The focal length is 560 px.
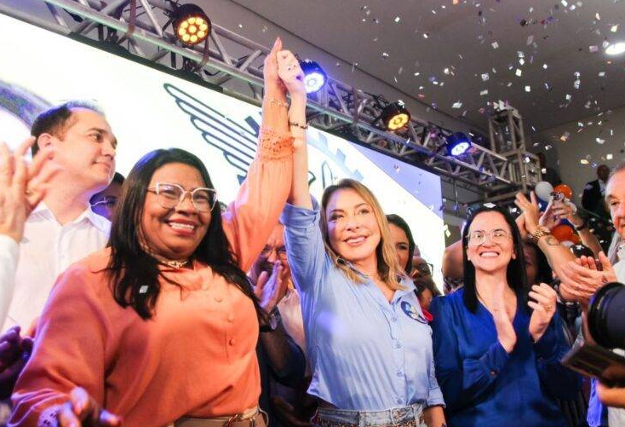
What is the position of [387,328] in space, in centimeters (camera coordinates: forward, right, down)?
(194, 26, 40)

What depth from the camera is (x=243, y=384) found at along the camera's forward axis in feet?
4.67

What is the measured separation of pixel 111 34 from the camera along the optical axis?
4303 millimetres

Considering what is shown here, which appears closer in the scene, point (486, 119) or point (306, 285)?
point (306, 285)

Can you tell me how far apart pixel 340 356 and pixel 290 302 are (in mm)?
711

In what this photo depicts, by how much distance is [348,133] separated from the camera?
630 cm

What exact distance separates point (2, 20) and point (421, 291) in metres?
3.13

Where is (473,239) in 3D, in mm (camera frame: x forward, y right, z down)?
(2526, 725, 119)

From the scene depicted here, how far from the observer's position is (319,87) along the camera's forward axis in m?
5.44

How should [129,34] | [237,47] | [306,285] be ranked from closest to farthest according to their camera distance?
[306,285] < [129,34] < [237,47]

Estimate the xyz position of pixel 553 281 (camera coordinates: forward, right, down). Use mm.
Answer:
(3068, 1318, 373)

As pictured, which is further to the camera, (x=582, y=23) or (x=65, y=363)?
(x=582, y=23)

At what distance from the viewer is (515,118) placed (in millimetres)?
8791

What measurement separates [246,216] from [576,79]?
7694mm

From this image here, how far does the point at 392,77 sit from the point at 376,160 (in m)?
1.93

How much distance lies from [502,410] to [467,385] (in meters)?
0.18

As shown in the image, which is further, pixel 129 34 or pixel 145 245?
pixel 129 34

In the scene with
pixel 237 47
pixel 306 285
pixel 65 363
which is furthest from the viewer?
pixel 237 47

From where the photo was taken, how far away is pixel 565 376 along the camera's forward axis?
2.21 metres

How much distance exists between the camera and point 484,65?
7409mm

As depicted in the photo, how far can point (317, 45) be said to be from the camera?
680 centimetres

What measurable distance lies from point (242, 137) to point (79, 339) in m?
3.74

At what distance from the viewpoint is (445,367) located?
2.24 metres
